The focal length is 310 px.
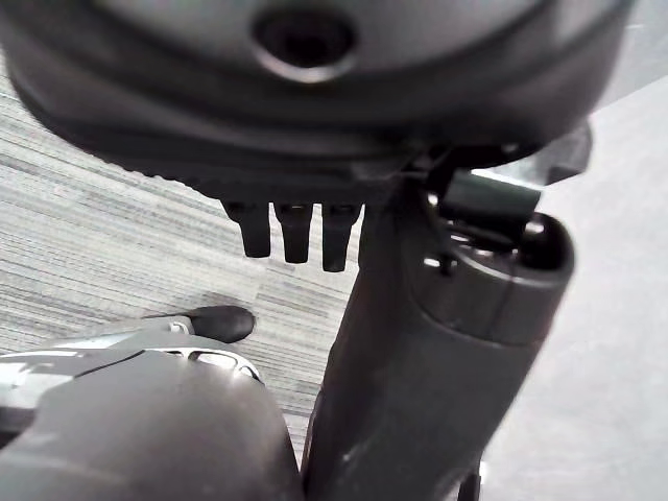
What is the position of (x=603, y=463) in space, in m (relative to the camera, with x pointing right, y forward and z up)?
(0.427, 0.493, -0.321)

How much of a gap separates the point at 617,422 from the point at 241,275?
26.60 inches

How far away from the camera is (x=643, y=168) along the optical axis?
572 mm

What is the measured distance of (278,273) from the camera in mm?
633

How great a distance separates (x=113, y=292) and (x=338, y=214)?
55.9 cm

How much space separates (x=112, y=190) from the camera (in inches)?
21.35

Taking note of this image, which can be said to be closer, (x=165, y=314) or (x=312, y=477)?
(x=312, y=477)

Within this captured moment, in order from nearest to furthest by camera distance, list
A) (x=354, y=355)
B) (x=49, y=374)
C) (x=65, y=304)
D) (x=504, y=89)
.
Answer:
(x=504, y=89)
(x=354, y=355)
(x=49, y=374)
(x=65, y=304)

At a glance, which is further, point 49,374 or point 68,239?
point 68,239

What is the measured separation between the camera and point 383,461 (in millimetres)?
73

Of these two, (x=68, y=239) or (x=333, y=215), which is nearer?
(x=333, y=215)

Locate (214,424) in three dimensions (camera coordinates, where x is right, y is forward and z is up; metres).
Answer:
(-0.043, 0.114, -0.059)

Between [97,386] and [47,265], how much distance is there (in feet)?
1.717

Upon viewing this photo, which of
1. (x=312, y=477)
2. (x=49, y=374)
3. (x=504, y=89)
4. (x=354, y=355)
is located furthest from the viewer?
(x=49, y=374)

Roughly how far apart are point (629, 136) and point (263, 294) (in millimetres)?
784

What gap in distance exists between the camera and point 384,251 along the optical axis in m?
0.061

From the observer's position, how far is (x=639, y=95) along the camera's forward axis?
61.8cm

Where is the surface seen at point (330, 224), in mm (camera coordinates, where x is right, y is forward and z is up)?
(-2, 132, 15)

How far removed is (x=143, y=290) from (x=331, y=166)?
594mm

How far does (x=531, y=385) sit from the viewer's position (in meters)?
0.639

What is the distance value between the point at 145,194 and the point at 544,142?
636mm

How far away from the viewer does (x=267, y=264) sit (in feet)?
2.052

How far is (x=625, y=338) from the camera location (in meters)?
0.518
